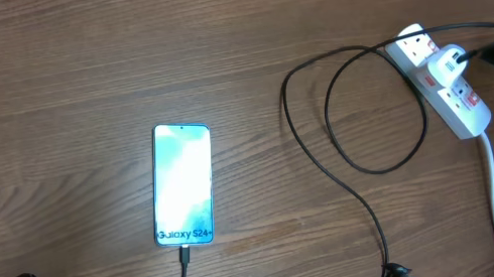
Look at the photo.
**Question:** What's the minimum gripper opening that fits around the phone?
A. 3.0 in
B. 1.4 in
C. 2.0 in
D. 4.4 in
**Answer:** A.

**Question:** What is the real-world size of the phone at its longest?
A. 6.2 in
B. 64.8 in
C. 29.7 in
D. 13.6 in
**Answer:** A.

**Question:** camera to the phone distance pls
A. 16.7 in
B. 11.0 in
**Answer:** A.

